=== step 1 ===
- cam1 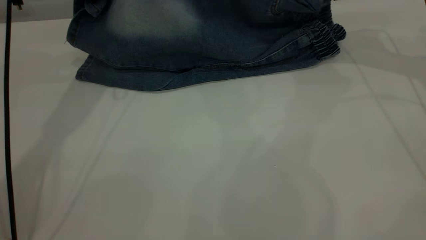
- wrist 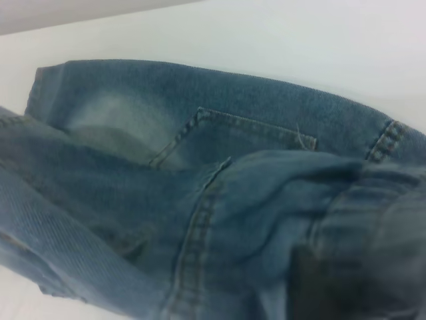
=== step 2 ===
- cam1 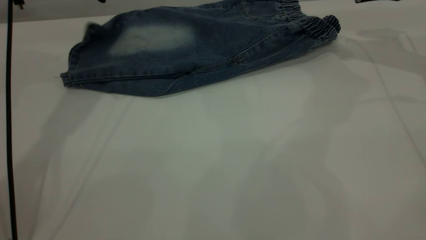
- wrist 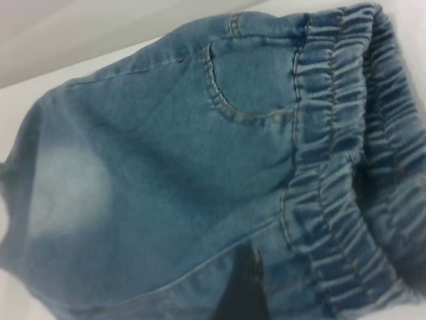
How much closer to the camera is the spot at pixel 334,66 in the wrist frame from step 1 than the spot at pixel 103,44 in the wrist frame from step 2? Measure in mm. 277 millimetres.
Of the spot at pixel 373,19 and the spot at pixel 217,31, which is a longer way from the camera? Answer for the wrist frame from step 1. The spot at pixel 217,31.
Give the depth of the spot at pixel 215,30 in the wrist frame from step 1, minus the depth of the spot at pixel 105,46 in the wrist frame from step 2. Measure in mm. -175 millimetres.
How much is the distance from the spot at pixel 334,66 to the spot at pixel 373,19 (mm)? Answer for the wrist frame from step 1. 43 millimetres.
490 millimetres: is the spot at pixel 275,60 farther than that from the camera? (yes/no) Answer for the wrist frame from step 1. No.
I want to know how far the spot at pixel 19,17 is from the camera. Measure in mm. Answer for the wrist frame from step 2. 551 millimetres.
